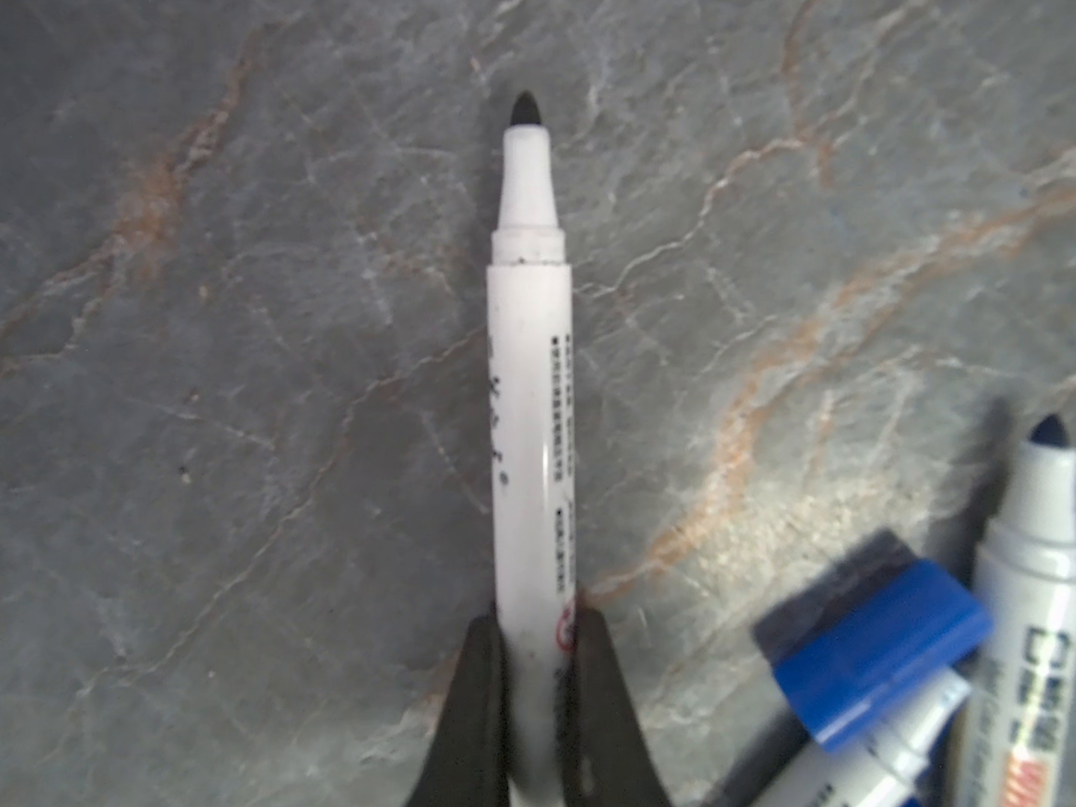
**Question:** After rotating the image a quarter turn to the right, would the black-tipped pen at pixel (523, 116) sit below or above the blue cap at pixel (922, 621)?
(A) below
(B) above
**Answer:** B

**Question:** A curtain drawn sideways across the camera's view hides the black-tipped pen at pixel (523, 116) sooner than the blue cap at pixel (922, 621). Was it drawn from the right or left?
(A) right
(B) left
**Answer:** B

